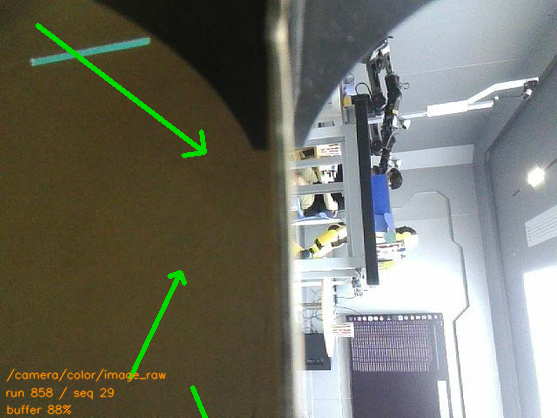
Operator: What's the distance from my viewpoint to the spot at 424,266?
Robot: 406 cm.
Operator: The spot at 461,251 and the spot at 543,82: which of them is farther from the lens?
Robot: The spot at 461,251.
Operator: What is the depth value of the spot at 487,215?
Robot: 404 cm.
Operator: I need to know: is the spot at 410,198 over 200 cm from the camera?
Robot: Yes.
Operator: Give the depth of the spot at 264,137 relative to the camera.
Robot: 11 cm.
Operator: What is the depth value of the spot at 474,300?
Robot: 388 cm.
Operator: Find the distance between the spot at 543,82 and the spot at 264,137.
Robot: 391 cm.
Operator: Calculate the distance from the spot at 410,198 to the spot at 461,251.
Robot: 69 cm.
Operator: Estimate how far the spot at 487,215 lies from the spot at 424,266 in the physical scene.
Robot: 75 cm.
